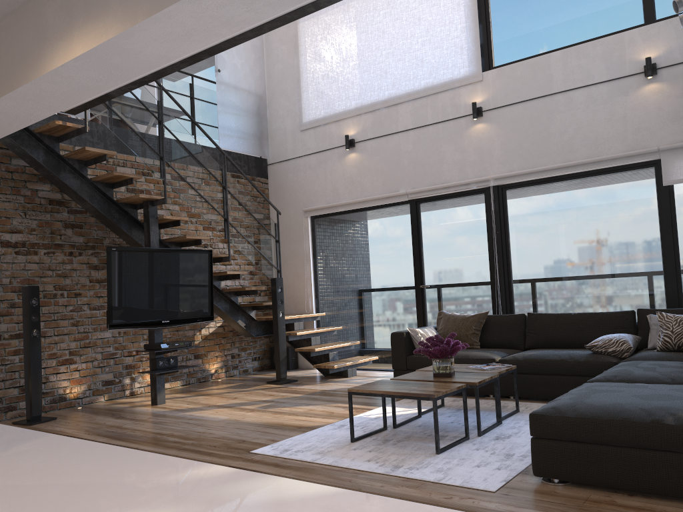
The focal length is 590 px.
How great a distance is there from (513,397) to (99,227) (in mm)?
4470

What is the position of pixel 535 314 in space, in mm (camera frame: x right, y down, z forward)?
(1851, 471, 5651)

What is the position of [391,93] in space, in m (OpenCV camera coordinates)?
(0.60, -2.07, 7.15)

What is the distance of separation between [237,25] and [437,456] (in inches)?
99.7

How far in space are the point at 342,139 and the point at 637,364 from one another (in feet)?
15.4

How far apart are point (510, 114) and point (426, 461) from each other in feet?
13.8

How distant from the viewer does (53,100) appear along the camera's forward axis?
11.5 feet

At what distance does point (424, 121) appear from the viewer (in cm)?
688

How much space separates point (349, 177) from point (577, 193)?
9.21 ft

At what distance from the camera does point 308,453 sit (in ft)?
12.0

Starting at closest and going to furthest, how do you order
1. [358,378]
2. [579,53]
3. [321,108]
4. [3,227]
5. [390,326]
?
[3,227] → [579,53] → [358,378] → [390,326] → [321,108]

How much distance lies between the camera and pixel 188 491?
839mm

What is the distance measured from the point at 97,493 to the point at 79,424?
467cm

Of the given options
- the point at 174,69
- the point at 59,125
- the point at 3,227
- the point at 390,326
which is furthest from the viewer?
the point at 390,326

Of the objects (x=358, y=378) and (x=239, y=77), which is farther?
(x=239, y=77)

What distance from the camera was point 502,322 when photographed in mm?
5801

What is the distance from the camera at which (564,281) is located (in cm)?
600

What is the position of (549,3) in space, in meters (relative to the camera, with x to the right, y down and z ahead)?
(2.14, -2.70, 6.09)

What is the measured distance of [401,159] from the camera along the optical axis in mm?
7071

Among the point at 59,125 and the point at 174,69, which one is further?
the point at 59,125

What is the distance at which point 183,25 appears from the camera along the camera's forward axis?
2.66 m

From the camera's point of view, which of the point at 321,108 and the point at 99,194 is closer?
the point at 99,194

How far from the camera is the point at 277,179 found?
8.28 meters
